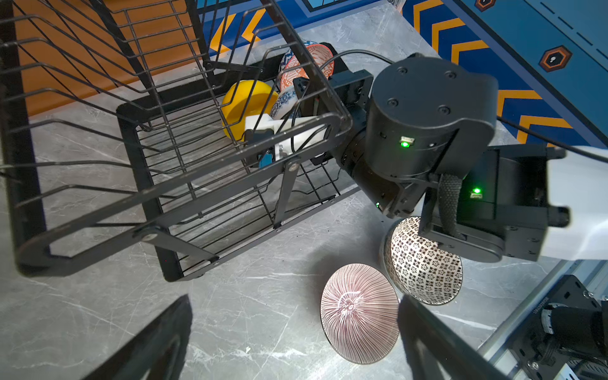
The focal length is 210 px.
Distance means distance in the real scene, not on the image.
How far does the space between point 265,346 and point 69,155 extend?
449mm

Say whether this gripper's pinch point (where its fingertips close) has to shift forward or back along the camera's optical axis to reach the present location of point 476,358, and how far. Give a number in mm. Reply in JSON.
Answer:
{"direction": "back", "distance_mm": 31}

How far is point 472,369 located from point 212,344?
0.346 m

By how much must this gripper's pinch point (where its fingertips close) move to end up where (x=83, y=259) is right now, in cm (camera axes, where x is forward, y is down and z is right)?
(2.6, -1.2, -12.0)

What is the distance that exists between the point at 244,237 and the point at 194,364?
17.4cm

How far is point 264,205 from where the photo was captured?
374 millimetres

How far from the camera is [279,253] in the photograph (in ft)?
1.182

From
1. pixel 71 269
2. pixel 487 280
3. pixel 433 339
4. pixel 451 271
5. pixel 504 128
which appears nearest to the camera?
pixel 433 339

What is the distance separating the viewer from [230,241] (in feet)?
1.172

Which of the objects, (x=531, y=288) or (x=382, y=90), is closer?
(x=382, y=90)

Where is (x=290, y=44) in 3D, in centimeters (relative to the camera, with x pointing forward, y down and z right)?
(18.2, -11.3, -0.5)

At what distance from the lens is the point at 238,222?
1.208 feet

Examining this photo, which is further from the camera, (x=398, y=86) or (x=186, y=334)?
(x=398, y=86)

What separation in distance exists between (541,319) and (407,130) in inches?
19.01

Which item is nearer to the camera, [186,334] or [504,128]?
[186,334]

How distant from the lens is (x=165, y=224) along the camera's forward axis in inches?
5.26

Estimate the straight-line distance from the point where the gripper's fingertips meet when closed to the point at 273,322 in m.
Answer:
0.276

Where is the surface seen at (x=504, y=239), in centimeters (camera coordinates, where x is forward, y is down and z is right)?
(15.7, 3.7, 15.4)

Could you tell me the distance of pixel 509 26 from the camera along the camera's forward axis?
48.4 cm

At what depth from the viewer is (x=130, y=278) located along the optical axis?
0.324 m

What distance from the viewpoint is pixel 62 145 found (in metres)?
0.379

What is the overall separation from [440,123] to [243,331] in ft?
1.142

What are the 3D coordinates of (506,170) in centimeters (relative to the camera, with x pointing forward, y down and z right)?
(15.8, -1.1, 15.6)

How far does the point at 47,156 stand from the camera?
0.369m

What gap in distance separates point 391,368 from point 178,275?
0.342 m

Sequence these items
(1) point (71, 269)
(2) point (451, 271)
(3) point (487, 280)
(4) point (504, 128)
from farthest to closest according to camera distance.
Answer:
(4) point (504, 128)
(3) point (487, 280)
(2) point (451, 271)
(1) point (71, 269)

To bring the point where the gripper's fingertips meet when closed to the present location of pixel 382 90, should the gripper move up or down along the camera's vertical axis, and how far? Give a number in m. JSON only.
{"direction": "up", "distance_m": 0.107}
